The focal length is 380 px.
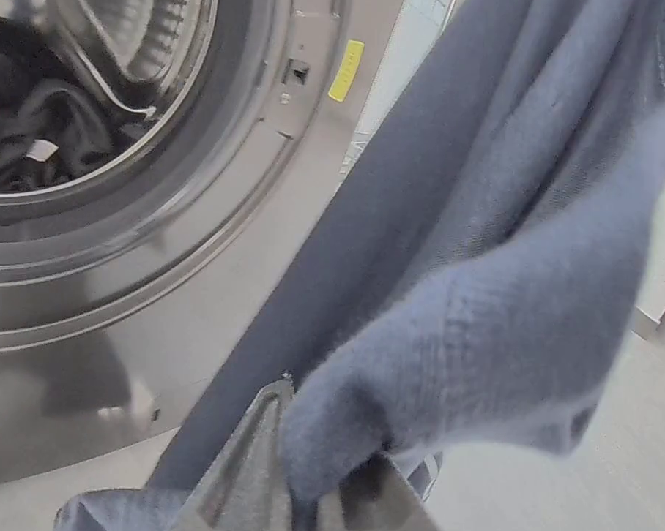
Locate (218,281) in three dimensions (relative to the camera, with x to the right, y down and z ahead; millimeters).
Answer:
(-105, 17, 346)

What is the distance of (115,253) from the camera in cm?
25.2

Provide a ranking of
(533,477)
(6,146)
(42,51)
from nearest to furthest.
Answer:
(6,146) → (42,51) → (533,477)

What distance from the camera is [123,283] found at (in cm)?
27.5

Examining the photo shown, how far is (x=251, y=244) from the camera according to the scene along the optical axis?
1.139ft

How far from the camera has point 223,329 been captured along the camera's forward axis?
400 mm

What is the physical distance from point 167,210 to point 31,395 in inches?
8.02

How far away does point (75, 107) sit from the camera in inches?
9.99

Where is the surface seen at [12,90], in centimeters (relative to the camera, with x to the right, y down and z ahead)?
(-37.6, -19.0, 32.1)

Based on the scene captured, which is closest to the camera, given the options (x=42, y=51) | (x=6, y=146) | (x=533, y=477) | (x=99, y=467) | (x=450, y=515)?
(x=6, y=146)

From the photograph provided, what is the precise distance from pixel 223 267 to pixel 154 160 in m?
0.11

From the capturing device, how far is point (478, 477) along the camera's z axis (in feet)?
1.96

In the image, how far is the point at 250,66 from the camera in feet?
0.77

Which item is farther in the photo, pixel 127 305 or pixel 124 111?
pixel 124 111

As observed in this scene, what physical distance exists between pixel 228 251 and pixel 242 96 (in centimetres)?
14.0

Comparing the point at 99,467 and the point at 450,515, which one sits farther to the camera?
the point at 450,515

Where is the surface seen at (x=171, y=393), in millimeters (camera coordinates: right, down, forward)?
(-177, 150, 405)

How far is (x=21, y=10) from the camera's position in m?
0.27

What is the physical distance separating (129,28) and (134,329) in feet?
1.26

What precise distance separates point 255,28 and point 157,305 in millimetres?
236

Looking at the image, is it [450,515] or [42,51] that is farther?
[450,515]

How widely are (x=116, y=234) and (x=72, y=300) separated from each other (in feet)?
0.22

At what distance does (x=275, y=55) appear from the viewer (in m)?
0.25
